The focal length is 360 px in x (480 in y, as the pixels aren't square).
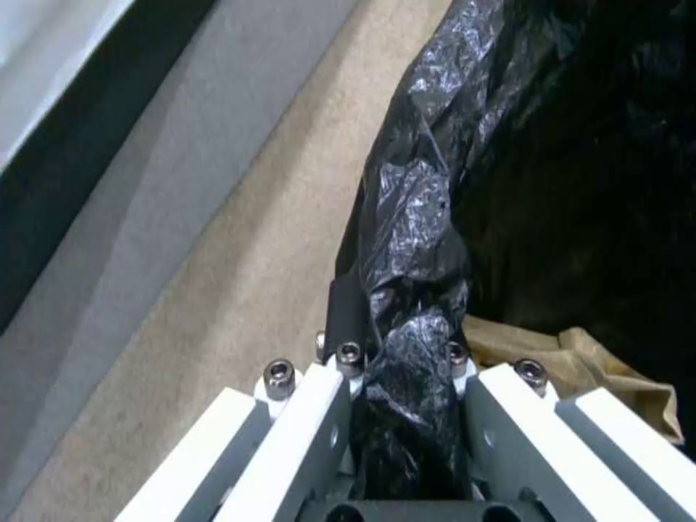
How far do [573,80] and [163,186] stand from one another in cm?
41.4

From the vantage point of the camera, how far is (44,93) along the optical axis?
228 mm

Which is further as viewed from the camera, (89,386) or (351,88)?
(351,88)

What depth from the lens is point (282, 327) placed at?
44.7cm

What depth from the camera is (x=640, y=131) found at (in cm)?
17.0

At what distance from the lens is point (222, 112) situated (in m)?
0.45

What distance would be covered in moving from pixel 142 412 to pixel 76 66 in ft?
1.02

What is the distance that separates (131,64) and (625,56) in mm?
339

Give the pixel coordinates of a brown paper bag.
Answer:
(579, 369)

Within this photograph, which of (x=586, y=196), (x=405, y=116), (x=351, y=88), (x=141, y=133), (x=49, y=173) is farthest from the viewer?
(x=351, y=88)

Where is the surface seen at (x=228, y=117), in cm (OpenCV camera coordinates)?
(-16.0, -14.5, 46.5)

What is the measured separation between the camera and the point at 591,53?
15.1 cm

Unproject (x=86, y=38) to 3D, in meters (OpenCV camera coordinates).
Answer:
(-0.181, -0.116, 0.241)

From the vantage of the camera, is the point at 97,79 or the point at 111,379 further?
the point at 111,379

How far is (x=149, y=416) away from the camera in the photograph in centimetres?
42.9

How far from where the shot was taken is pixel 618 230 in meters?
0.20

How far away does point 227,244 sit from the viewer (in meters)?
0.50

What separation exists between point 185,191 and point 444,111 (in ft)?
1.33
